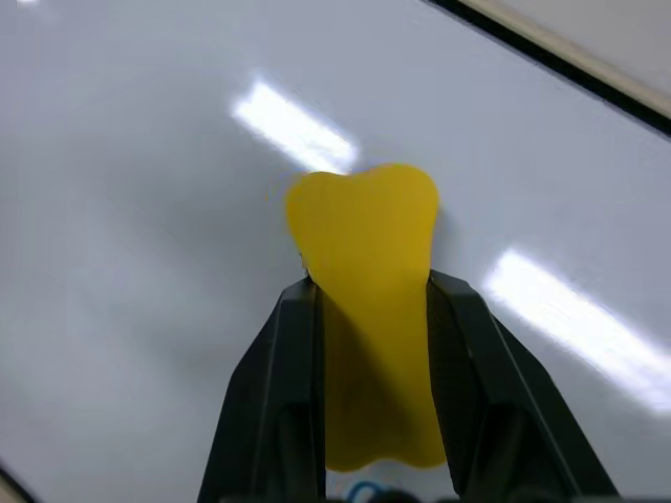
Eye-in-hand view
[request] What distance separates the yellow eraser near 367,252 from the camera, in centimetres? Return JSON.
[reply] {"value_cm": 9.0}
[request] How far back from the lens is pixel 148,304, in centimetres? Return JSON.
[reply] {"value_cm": 12.5}
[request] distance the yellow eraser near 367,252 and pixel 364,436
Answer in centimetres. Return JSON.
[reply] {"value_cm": 4.0}
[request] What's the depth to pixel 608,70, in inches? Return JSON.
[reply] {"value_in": 4.3}
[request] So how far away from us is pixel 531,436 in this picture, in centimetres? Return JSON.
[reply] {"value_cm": 6.1}
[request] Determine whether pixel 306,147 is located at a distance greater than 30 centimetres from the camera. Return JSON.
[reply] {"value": false}
